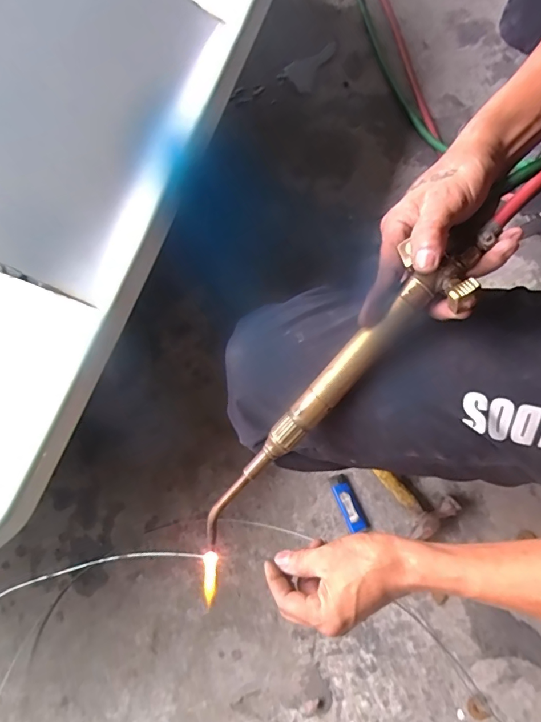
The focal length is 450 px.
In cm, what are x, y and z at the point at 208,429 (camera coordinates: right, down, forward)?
(-9.3, 10.2, 66.8)

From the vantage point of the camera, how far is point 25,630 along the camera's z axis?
0.602 meters

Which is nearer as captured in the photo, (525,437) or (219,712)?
(525,437)

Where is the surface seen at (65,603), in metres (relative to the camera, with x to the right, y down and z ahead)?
(-0.279, 0.330, 0.611)

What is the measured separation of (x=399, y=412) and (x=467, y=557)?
0.128 metres

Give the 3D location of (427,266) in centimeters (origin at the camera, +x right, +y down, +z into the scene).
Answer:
(11.6, -7.0, 33.3)

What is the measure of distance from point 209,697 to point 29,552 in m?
0.307

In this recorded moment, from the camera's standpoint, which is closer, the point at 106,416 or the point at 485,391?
the point at 485,391

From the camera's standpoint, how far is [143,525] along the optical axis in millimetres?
627

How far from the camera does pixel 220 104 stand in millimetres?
573

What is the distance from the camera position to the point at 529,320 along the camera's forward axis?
0.390 m

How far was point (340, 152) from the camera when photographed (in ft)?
2.615

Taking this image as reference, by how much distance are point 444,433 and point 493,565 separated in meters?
0.108

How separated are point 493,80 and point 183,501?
93.6 cm

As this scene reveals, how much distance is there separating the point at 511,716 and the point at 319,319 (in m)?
0.537

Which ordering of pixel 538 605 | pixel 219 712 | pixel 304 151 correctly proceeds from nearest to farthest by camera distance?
1. pixel 538 605
2. pixel 219 712
3. pixel 304 151

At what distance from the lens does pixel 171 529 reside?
624 mm

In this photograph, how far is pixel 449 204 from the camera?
33.4cm

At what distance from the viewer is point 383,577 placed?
375 mm

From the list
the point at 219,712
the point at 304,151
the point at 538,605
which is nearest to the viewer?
the point at 538,605

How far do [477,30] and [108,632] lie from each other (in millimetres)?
1228

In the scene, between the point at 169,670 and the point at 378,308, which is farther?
the point at 169,670

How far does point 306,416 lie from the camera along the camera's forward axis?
0.378m
